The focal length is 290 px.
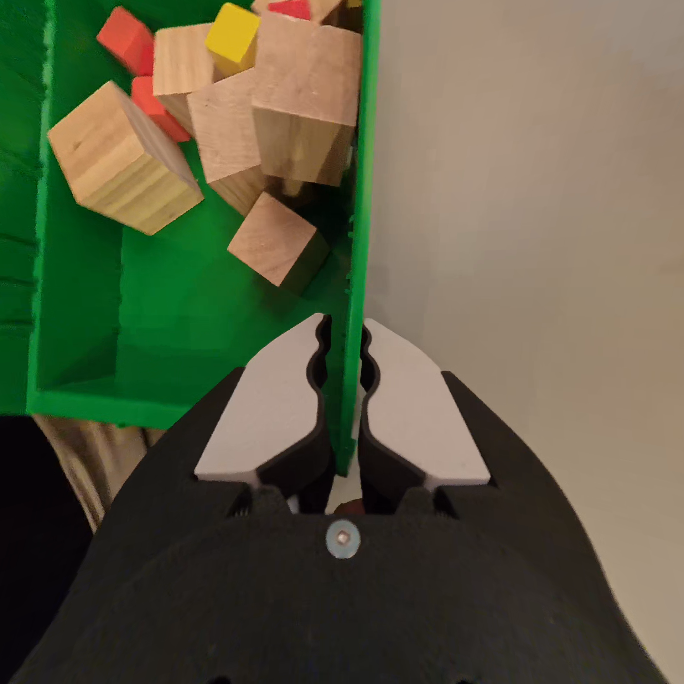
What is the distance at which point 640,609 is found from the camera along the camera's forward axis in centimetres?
16.2

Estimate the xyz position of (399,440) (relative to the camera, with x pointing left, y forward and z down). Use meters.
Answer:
(-0.014, 0.071, 0.024)

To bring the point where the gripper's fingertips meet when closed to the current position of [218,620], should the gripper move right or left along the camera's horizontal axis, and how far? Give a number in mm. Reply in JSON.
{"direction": "left", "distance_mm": 18}

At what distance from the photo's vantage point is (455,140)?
18.2 cm

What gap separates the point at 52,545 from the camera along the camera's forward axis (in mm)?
215

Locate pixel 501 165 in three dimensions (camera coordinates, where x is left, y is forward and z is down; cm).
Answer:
(-9.8, 17.7, -10.9)

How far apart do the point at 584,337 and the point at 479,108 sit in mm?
154

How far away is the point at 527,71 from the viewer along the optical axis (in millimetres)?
174

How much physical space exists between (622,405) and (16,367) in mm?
344

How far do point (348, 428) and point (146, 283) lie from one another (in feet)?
0.61

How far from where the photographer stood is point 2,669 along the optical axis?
0.18 meters

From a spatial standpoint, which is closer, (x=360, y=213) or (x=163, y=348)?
(x=360, y=213)

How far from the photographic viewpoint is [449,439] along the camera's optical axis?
0.07 meters

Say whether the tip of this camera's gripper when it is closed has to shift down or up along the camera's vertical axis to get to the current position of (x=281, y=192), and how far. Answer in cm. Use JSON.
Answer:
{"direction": "up", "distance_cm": 7.9}

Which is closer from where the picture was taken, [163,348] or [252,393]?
[252,393]

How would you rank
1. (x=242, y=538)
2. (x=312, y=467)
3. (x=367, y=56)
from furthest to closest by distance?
(x=367, y=56) → (x=312, y=467) → (x=242, y=538)

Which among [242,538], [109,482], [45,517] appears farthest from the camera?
[109,482]

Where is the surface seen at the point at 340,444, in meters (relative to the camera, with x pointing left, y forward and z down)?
(0.001, 0.121, 0.043)

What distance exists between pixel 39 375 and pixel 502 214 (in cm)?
29.2

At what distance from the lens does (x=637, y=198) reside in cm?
16.4

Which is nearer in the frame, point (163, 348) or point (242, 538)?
point (242, 538)

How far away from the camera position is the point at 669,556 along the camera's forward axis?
0.16 metres

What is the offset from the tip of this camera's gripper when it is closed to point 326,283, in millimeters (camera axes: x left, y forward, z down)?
(11, 45, -29)

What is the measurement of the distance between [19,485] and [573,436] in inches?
14.81

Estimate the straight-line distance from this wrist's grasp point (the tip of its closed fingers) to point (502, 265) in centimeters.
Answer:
11.0

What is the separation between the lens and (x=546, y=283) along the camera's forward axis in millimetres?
172

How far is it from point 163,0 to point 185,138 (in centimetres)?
7.4
